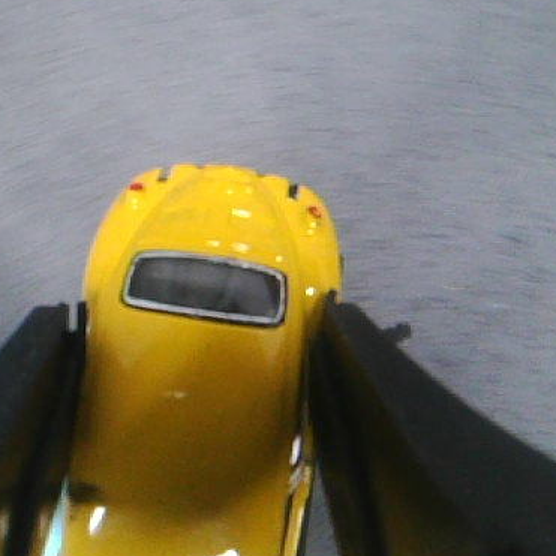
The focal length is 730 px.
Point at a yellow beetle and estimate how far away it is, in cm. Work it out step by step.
Location: (207, 354)
Endpoints: (84, 364), (305, 388)
Size in pixels = √((305 − 84)² + (388 − 364)²) = 222 px
Physical size ≈ 3.4 cm
Distance from the camera = focal length × physical size / size in pixels = 730 × 3.4 / 222 = 11.2 cm
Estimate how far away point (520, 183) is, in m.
0.319
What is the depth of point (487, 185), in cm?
32.1
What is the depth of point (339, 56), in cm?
36.0
